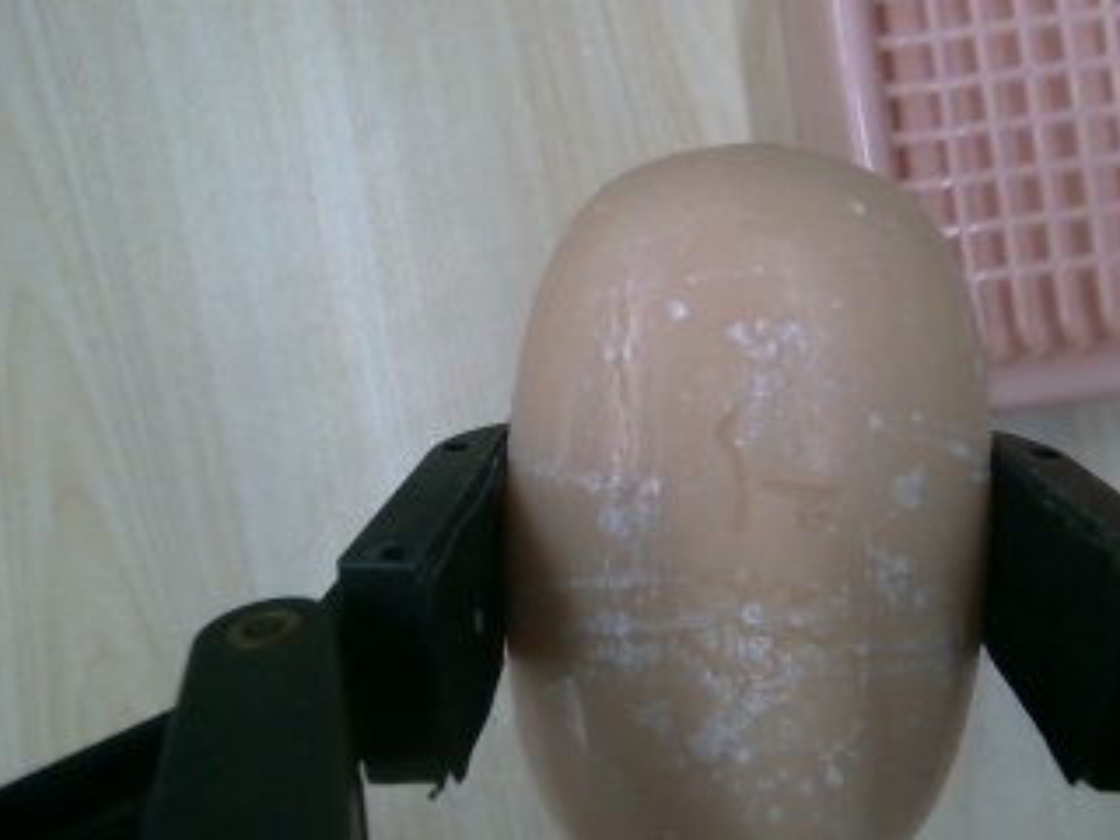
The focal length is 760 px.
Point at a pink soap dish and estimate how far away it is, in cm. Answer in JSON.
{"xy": [1093, 131], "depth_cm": 15.1}
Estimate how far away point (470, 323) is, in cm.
16.8
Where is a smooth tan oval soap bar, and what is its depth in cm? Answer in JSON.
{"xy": [743, 498], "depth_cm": 7.2}
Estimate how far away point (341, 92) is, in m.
0.170
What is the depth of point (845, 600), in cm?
7.3
